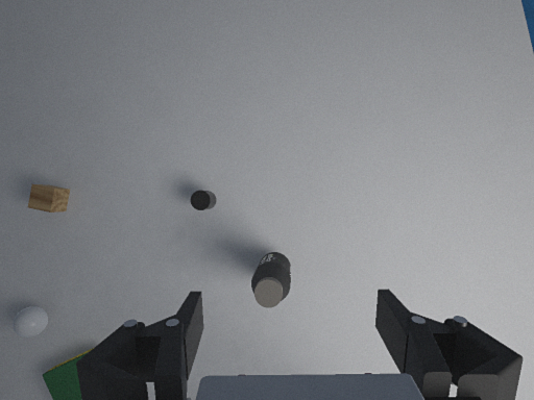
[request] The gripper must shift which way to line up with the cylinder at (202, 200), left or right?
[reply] left
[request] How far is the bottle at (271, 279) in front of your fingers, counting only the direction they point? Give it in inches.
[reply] 7.8
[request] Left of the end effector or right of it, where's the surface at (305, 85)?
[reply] right
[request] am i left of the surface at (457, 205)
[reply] Yes.
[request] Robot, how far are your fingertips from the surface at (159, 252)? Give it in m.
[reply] 0.398
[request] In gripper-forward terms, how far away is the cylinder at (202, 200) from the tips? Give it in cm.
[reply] 31.7
